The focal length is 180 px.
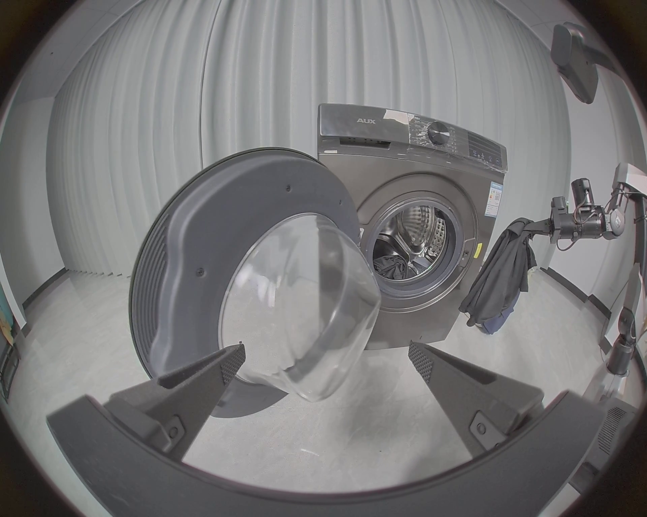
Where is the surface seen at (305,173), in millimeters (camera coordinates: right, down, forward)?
(-22, -107, 205)

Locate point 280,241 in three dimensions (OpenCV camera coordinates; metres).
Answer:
(-0.048, -0.019, 0.192)

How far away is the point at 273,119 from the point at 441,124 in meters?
0.748

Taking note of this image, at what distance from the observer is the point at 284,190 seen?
7.33 inches

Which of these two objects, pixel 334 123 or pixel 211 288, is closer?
pixel 211 288

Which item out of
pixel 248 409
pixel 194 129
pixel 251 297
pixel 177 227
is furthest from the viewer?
pixel 194 129

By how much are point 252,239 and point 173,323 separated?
0.350ft

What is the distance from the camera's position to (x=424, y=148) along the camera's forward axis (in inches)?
13.62

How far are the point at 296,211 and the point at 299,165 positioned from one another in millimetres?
57

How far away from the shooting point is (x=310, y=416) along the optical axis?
44.5 cm

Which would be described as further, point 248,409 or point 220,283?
point 248,409

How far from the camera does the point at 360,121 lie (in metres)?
0.328

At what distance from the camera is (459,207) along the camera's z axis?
1.382 ft

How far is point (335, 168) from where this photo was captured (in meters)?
0.382

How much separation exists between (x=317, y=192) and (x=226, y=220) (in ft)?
0.455

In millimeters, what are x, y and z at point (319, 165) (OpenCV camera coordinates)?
(-6, -129, 224)

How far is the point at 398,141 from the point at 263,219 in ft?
1.209

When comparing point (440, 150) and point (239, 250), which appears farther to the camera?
point (440, 150)

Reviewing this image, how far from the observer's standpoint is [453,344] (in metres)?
0.666

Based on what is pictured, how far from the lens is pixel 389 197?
0.419 m

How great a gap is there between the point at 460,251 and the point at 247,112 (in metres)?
1.104

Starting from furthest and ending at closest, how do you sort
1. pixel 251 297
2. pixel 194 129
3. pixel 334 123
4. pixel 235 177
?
pixel 194 129, pixel 334 123, pixel 251 297, pixel 235 177

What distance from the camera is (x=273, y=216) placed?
0.183 m
